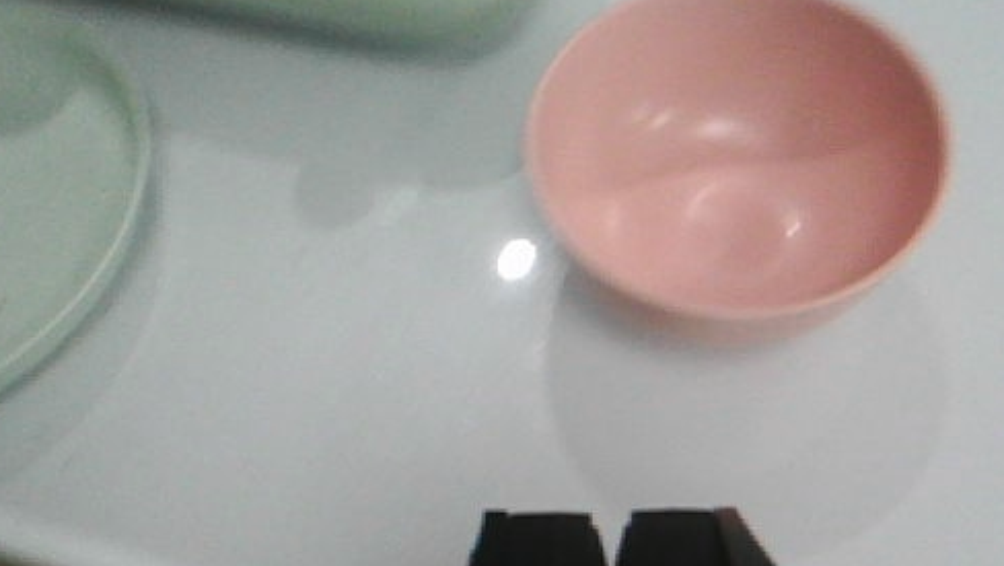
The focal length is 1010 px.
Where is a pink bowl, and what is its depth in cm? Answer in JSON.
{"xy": [737, 143], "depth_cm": 36.9}
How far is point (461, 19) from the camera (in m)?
0.385
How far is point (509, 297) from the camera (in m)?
0.368
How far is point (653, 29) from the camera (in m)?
0.365
